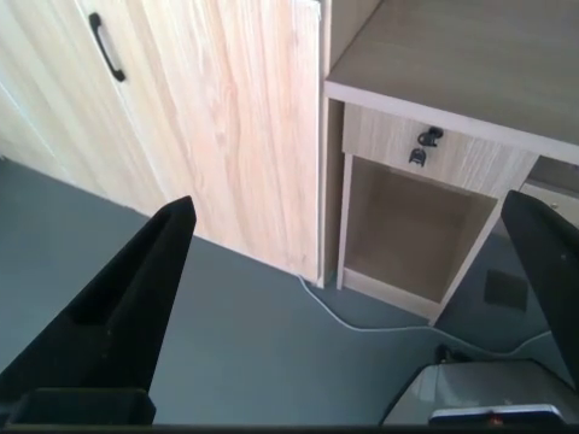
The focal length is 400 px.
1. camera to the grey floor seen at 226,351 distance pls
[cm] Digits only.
107
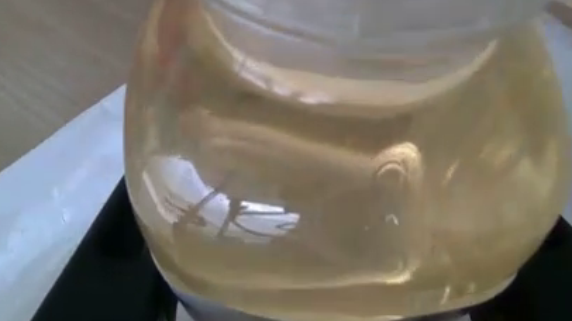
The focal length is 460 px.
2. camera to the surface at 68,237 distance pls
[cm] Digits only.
23
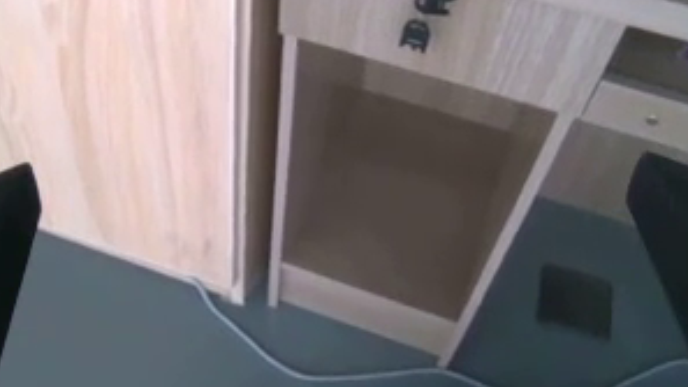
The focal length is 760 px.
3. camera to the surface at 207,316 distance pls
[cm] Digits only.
118
